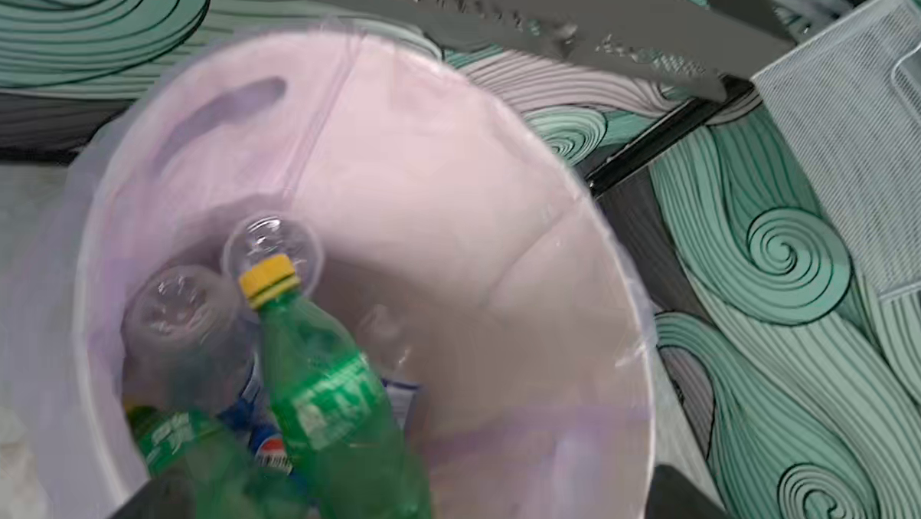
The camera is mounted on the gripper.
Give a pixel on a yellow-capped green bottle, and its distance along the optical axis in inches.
(331,418), 11.1 inches
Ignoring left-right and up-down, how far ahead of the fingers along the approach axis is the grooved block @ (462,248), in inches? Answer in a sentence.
I don't see a grooved block.
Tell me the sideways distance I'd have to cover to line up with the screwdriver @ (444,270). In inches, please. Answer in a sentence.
I don't see a screwdriver.
